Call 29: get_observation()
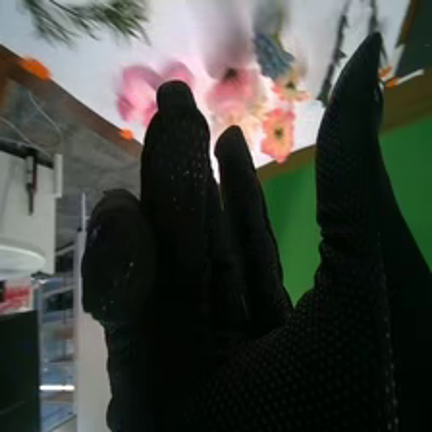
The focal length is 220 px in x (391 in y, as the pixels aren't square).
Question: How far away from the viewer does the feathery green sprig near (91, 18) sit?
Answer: 16.5 cm

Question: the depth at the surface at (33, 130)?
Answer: 164.1 cm

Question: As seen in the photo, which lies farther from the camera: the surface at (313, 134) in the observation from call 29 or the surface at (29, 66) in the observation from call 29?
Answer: the surface at (313, 134) in the observation from call 29

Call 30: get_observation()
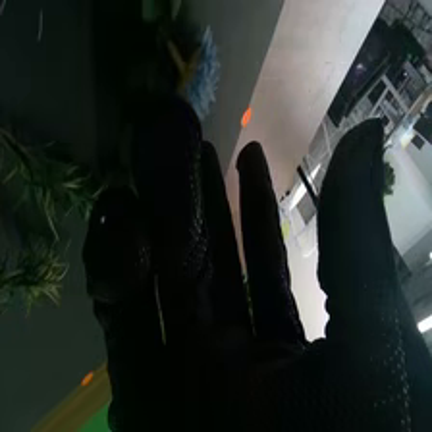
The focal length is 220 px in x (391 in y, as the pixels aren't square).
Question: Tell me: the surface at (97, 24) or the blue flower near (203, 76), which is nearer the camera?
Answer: the surface at (97, 24)

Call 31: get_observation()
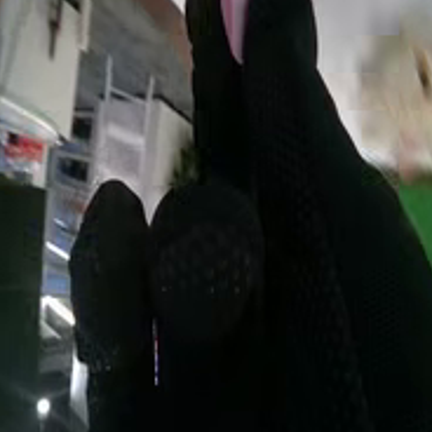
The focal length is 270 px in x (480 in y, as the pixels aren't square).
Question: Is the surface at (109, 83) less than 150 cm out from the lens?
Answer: no

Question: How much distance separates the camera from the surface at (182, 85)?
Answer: 255.6 cm

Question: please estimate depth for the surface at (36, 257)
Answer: 72.3 cm

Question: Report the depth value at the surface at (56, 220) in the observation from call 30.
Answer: 12.7 cm

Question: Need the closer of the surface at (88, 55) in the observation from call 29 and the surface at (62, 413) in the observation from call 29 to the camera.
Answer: the surface at (88, 55) in the observation from call 29

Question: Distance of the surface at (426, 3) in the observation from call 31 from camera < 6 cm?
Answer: no

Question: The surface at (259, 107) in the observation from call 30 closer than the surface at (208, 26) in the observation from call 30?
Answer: no

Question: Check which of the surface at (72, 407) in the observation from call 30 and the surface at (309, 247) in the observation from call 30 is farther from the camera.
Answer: the surface at (309, 247) in the observation from call 30

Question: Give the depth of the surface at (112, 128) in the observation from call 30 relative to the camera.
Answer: 12.2 cm

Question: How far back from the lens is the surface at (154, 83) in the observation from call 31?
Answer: 267.8 cm

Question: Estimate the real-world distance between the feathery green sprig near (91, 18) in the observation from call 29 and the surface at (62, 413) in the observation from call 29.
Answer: 443.4 cm

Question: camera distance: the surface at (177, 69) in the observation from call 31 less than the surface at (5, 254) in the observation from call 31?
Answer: no

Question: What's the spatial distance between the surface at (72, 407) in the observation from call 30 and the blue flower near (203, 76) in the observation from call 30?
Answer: 29.9 cm

